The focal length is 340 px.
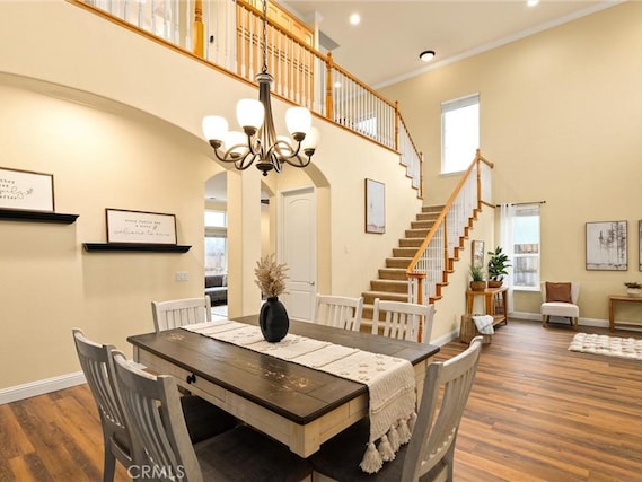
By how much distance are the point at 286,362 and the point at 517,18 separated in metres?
7.65

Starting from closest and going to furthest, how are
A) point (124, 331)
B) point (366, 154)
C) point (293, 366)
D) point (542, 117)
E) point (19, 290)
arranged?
1. point (293, 366)
2. point (19, 290)
3. point (124, 331)
4. point (366, 154)
5. point (542, 117)

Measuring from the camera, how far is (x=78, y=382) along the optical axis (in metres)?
3.45

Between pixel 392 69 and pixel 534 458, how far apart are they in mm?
8033

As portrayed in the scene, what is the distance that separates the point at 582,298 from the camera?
19.9ft

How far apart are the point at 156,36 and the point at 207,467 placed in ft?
10.5

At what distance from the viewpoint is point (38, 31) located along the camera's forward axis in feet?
7.68

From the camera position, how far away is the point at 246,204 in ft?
12.3

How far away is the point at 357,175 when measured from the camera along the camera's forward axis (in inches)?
206

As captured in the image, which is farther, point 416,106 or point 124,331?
point 416,106

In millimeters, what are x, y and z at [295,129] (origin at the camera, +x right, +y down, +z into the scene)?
(-172, -744, 2298)

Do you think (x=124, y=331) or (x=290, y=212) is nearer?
(x=124, y=331)

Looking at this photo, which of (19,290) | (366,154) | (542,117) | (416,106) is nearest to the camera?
(19,290)

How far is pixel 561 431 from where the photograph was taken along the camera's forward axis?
253 cm

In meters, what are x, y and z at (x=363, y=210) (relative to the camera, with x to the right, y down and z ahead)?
(0.67, -0.47, 5.36)

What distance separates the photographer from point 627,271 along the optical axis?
18.7ft

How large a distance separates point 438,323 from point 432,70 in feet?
19.8

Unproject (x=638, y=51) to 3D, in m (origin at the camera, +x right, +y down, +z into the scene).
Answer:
(5.27, -3.15, 5.68)

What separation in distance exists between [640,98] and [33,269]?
8695mm

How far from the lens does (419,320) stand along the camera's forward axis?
2.42 metres

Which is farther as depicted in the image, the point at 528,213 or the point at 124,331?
the point at 528,213

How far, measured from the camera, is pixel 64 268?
3.41m

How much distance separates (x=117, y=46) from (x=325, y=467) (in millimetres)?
3207
